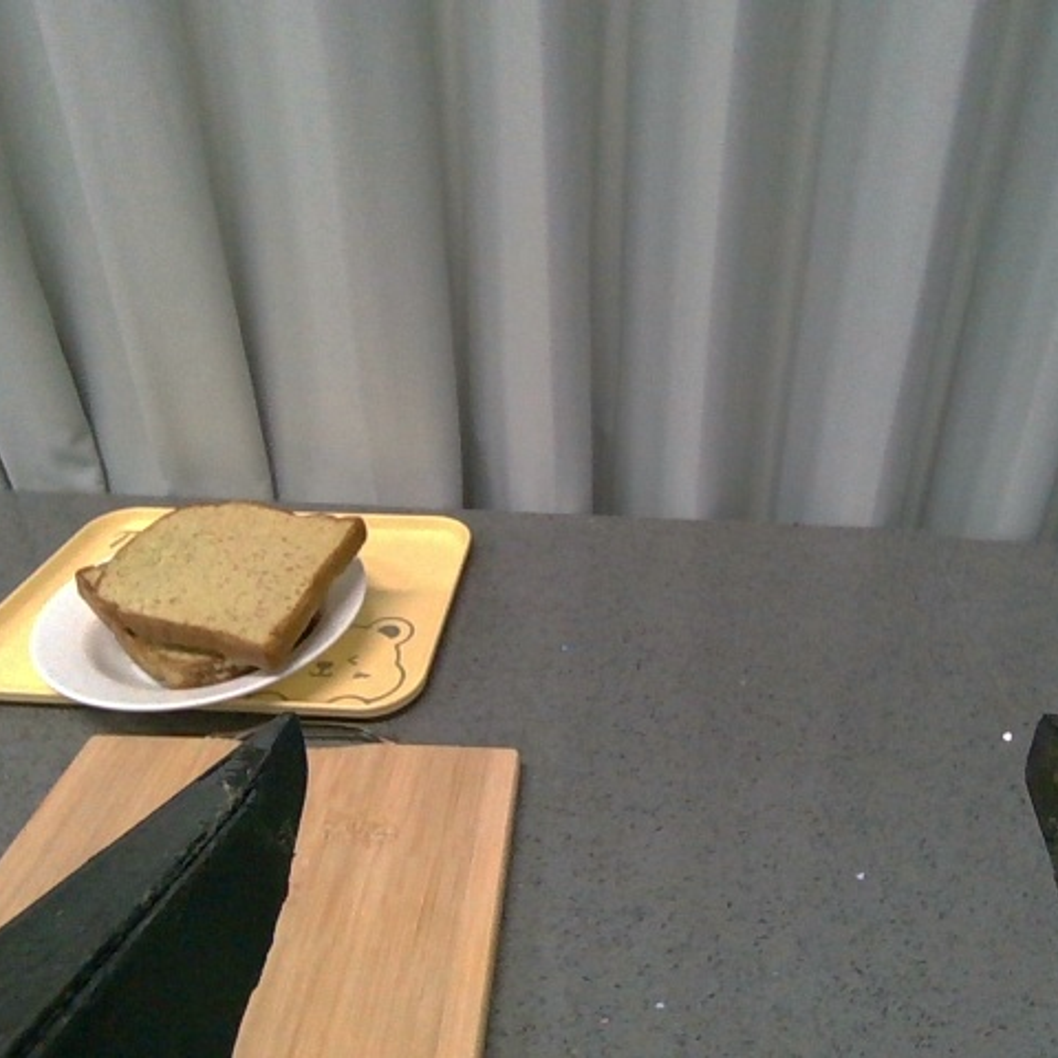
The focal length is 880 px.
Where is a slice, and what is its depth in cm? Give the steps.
Location: (219, 578)
Endpoints: (107, 562), (323, 595)
Size in pixels = √((323 − 107)² + (595 − 562)²) = 219 px
True size ≈ 13.5 cm
Depth = focal length × true size ÷ size in pixels = 880 × 13.5 ÷ 219 = 54.2 cm
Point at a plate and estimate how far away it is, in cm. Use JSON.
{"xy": [78, 655], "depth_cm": 52.0}
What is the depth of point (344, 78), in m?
0.559
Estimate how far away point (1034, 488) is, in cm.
69.2
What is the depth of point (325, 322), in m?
0.657
